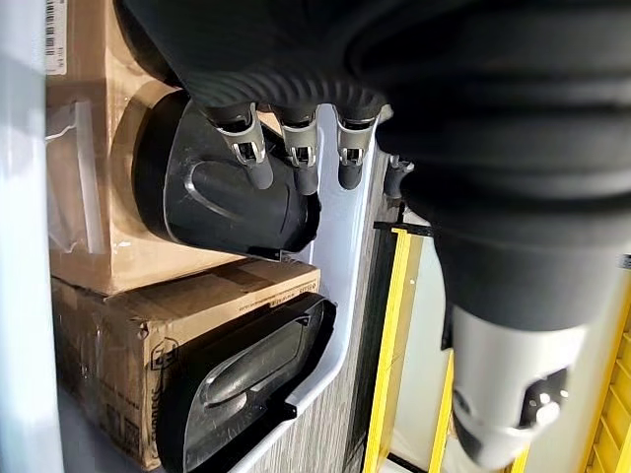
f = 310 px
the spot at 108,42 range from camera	6 inches
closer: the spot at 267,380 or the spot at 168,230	the spot at 168,230
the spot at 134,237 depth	8 inches
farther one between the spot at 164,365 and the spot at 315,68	the spot at 164,365
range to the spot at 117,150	7 inches
